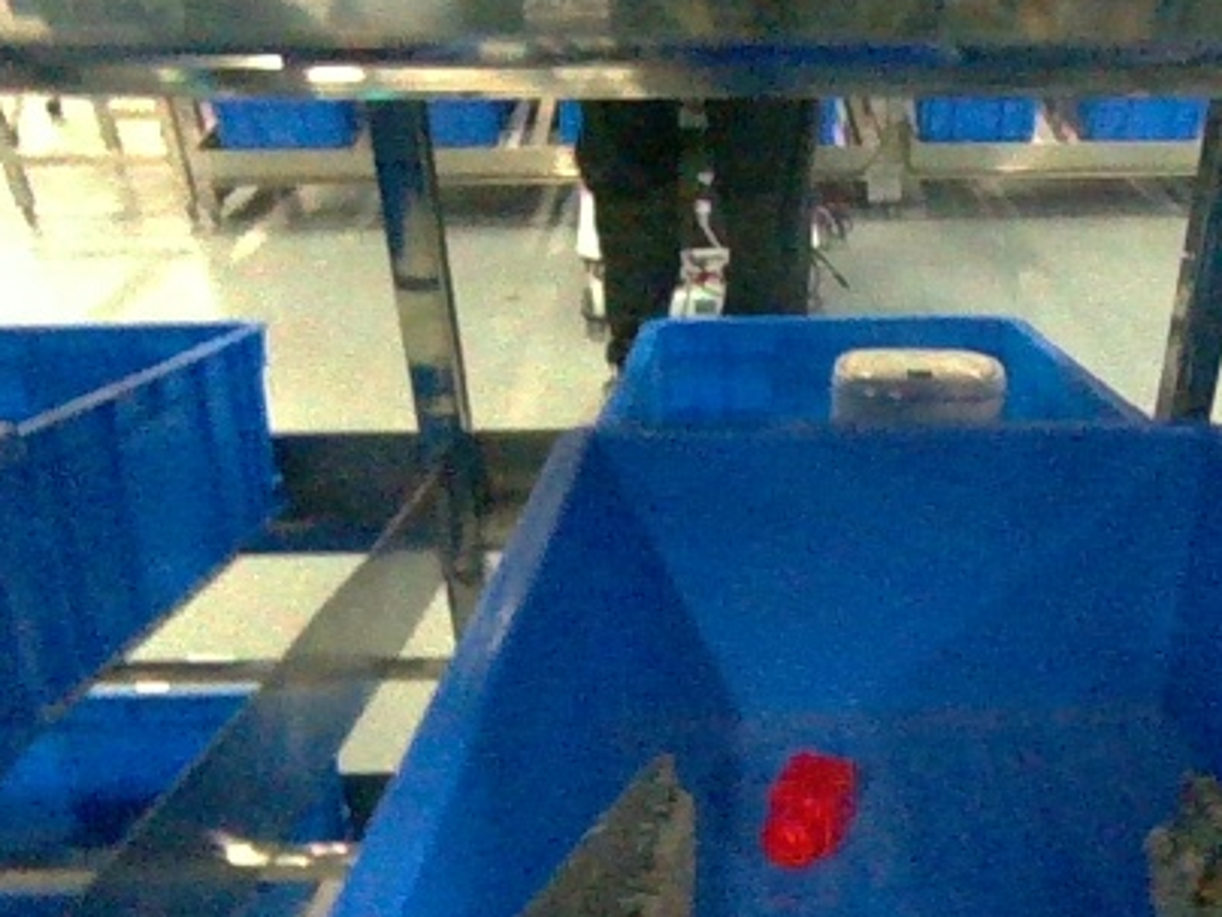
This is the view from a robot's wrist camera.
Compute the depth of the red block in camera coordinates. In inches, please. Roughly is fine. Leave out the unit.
23
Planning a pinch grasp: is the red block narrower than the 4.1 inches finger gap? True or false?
True
